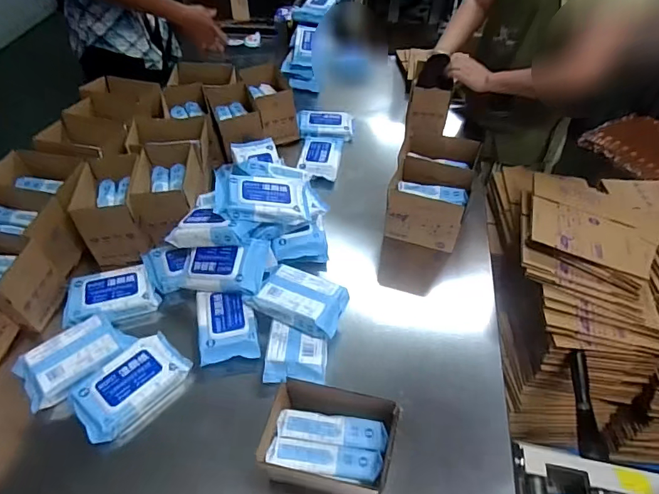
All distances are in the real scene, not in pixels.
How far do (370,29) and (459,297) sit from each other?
1.45 metres

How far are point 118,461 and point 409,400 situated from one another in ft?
1.56

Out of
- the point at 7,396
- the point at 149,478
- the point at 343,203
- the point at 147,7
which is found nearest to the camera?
the point at 149,478

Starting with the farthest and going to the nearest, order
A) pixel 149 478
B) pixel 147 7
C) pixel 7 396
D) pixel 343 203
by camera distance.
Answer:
pixel 147 7 > pixel 343 203 > pixel 7 396 > pixel 149 478

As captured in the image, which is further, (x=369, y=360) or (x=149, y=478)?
(x=369, y=360)

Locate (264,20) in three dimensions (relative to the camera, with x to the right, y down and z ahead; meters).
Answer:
(-0.272, -0.953, 1.875)

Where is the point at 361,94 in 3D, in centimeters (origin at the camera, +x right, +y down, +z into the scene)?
(15.3, -73.0, 213.2)

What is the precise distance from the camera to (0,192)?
896 mm

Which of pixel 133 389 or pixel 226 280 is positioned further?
pixel 226 280

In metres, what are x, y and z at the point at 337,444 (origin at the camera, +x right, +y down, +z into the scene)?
(0.010, 0.260, 0.587)

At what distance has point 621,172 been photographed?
5.865 ft

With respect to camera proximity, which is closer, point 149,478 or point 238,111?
point 149,478

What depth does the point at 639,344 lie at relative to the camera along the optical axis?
81.3cm

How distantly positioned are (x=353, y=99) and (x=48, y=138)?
1415 mm

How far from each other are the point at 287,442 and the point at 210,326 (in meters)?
0.29

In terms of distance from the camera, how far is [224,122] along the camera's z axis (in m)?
1.13

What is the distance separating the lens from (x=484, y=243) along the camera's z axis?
1065 millimetres

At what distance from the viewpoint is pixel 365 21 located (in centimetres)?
191.9

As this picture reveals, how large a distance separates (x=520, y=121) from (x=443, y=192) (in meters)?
0.51

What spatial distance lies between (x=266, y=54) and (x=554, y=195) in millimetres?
1423

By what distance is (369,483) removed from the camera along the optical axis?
0.57m

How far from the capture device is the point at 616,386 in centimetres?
86.5

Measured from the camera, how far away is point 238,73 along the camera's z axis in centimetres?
128.3
